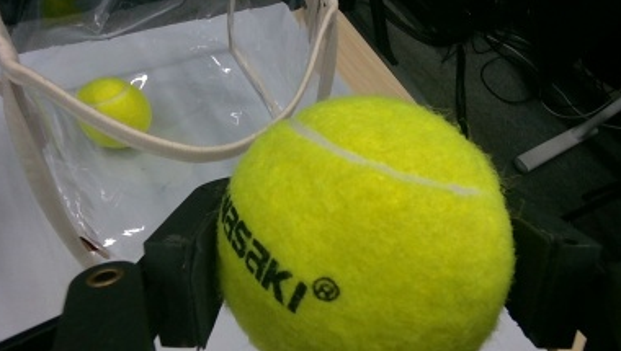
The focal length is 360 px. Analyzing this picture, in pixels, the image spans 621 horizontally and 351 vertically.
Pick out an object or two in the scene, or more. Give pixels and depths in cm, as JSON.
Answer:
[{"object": "tennis ball", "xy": [361, 237], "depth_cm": 5.9}]

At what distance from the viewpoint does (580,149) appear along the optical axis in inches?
55.29

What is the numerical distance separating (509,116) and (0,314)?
1.594 m

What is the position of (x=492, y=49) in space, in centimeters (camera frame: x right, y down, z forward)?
(85.0, -58.6, 162.6)

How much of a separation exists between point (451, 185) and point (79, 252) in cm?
30.6

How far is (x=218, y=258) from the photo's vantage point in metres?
0.079

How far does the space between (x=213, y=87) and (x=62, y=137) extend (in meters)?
0.164

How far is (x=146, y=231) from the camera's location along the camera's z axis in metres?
0.337

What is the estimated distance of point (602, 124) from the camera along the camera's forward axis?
133.6 cm

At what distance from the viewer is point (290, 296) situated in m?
0.063

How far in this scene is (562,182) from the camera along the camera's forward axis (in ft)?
4.280

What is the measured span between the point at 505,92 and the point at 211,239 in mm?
1699

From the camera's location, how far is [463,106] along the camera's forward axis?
1407mm

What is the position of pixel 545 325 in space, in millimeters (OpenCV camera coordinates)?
(49, 31, 71)

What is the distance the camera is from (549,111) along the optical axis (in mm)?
1482

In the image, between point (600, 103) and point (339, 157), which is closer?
point (339, 157)

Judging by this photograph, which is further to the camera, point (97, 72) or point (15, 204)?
point (97, 72)

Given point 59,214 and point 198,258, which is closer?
point 198,258
